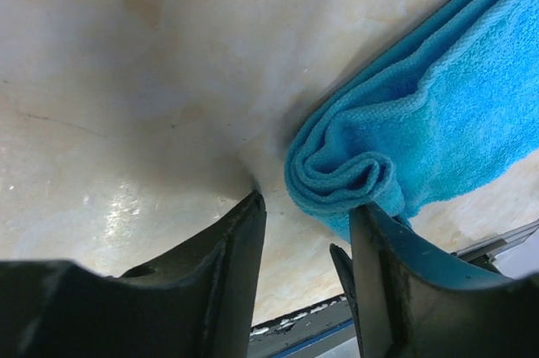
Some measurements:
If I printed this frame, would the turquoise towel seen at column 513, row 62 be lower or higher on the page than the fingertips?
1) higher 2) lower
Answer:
1)
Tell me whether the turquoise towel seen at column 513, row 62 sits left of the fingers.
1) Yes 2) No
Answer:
2)
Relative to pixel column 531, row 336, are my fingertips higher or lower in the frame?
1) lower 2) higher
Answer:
2)
